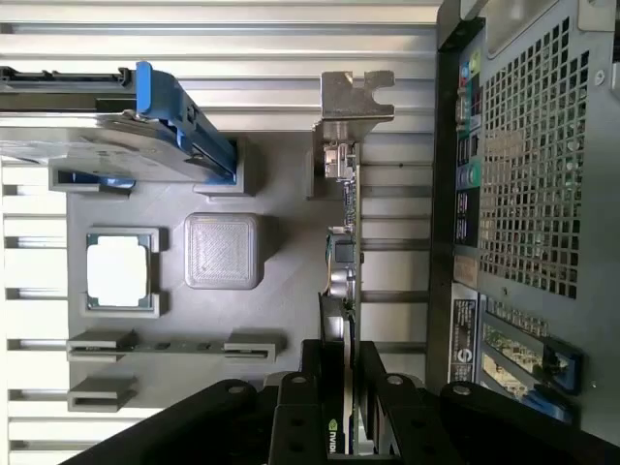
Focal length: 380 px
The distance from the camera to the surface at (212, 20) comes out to twenty-eight centimetres.
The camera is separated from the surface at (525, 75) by eighteen centimetres.
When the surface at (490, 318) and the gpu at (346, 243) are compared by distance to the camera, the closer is the gpu at (346, 243).
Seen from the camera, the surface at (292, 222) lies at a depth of twenty-eight centimetres.
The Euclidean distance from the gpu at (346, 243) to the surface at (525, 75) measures twelve centimetres.
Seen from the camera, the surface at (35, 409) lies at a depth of twenty-nine centimetres.
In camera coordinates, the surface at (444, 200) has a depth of twenty-six centimetres.
